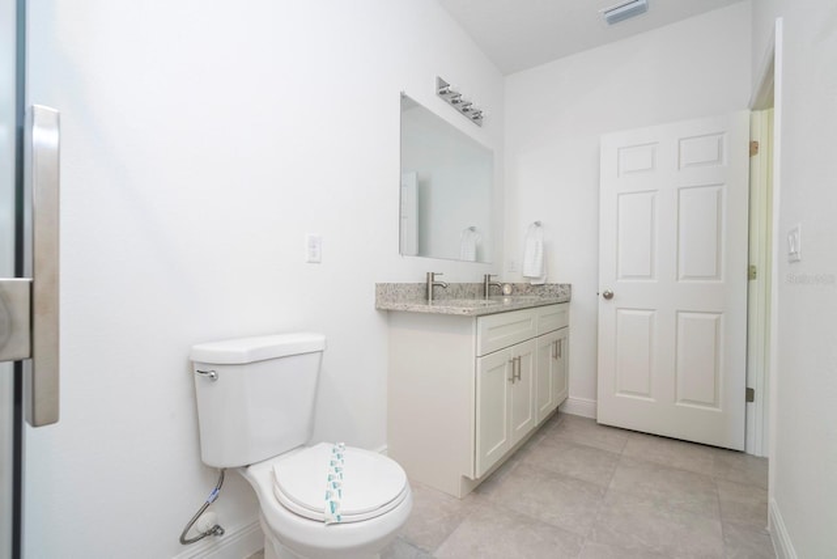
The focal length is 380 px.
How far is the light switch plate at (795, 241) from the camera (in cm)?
119.0
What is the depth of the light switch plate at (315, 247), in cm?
153.6
